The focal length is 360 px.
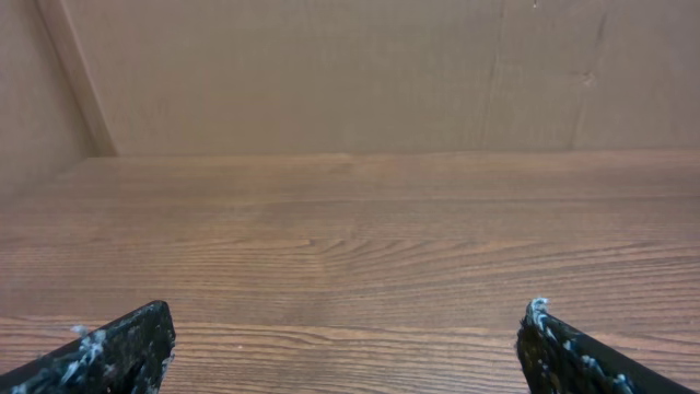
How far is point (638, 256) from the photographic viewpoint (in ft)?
1.169

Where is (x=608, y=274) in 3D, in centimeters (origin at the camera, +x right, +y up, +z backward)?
(24.8, -7.4, -33.9)

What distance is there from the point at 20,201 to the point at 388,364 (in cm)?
60.0

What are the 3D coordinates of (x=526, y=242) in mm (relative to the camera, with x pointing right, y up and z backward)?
(192, -49, -387)

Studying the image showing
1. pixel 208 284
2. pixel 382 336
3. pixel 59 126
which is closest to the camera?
pixel 382 336

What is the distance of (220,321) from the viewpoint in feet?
1.032

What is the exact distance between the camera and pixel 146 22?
55.3 centimetres

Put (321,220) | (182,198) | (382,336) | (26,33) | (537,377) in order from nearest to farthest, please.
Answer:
(537,377)
(382,336)
(321,220)
(182,198)
(26,33)

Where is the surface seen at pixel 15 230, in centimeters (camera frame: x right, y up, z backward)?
(-43.9, -4.3, -46.1)

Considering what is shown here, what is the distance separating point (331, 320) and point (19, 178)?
0.583 m

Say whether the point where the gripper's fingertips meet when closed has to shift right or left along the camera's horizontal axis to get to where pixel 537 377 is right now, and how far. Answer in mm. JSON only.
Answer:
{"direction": "right", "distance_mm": 47}

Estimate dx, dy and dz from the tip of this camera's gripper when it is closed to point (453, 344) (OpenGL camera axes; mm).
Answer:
(82, -83, -186)

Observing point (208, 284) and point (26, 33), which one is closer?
point (208, 284)

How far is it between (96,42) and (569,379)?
29.14 inches

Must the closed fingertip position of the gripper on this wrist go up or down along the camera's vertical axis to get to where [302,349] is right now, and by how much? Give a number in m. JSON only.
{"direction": "down", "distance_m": 0.088}

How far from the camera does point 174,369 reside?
27.5 centimetres

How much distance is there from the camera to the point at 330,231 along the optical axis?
42.4 centimetres

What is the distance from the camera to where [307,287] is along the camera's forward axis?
34.6cm

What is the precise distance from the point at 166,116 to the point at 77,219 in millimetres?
232

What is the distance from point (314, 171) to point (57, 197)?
39.2cm

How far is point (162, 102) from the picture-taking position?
614mm

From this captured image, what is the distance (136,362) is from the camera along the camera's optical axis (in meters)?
0.080

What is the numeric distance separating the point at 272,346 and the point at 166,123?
50.4cm

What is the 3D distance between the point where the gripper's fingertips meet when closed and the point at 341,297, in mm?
244

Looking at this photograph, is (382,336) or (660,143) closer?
(382,336)

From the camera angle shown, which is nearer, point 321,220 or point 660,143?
point 321,220

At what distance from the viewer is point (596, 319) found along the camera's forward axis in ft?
0.966
